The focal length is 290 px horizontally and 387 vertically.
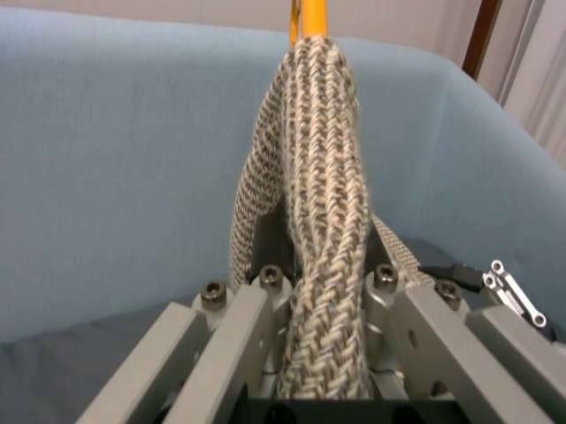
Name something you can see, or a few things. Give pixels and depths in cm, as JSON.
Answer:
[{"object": "knitted garment", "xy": [323, 177], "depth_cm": 10.1}]

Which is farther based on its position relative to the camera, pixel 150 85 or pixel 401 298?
pixel 150 85

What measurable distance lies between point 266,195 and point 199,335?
2.94 inches

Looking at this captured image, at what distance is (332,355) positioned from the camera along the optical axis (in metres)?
0.08

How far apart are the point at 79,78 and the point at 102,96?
0.03 m

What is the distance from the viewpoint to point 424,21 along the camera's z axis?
0.82 metres

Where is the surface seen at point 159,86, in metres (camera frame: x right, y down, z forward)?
(-0.192, -0.152, 0.456)

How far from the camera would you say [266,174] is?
0.14 metres

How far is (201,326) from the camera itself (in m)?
0.08

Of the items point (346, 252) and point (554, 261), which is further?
point (554, 261)

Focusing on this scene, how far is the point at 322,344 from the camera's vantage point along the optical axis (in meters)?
0.09

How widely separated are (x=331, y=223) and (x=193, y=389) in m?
0.06

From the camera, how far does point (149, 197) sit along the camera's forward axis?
506 mm

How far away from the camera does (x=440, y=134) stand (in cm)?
74.5

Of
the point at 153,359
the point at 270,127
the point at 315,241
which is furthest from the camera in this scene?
the point at 270,127

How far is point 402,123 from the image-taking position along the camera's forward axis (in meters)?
0.71

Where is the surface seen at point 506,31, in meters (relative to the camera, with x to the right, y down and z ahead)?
(0.770, -0.462, 0.963)

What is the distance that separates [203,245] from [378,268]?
20.61 inches
